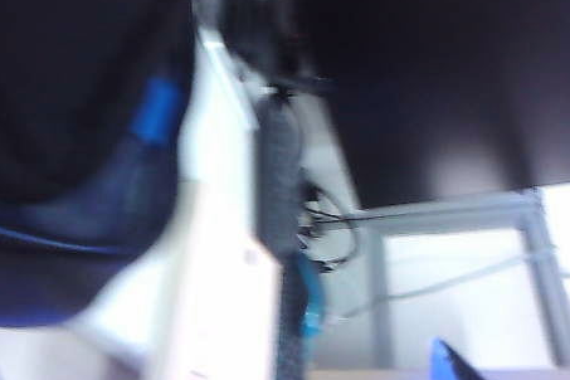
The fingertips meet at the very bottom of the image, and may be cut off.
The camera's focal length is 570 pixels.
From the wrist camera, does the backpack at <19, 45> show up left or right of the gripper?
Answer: Left!
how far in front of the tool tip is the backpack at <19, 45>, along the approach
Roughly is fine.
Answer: Around 13 centimetres forward.
